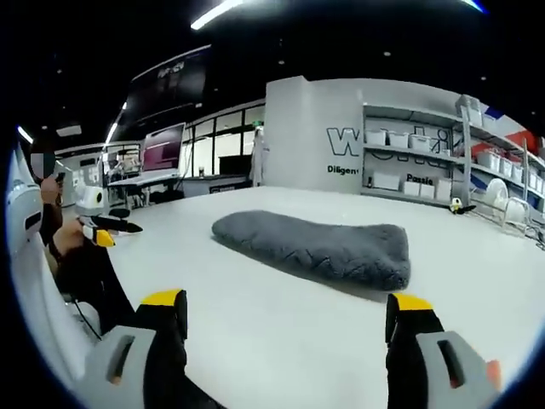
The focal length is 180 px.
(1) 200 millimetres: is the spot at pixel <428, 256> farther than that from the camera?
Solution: Yes.
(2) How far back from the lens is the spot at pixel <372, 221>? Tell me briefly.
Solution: 522 millimetres or so.
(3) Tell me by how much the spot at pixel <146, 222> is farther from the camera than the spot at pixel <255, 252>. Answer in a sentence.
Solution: The spot at pixel <146, 222> is farther by 139 millimetres.
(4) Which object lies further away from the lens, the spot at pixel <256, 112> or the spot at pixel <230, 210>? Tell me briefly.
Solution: The spot at pixel <256, 112>, I'd say.
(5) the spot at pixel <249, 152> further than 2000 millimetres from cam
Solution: Yes.
